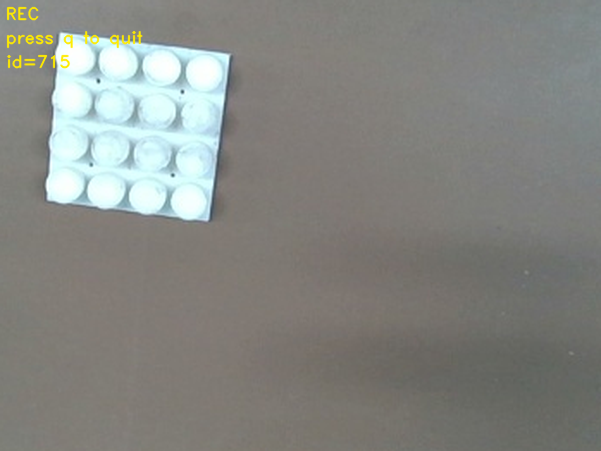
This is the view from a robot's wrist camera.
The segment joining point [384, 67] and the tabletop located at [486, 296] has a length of twenty centimetres.
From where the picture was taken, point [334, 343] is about fifty-five centimetres away.
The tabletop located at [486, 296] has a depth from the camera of fifty-five centimetres.
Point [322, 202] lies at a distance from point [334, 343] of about twelve centimetres.
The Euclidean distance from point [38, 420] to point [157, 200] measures twenty-two centimetres.
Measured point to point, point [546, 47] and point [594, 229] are fifteen centimetres apart.
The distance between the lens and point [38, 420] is fifty-four centimetres.
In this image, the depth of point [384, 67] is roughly fifty-one centimetres.
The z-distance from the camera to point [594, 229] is fifty-five centimetres.
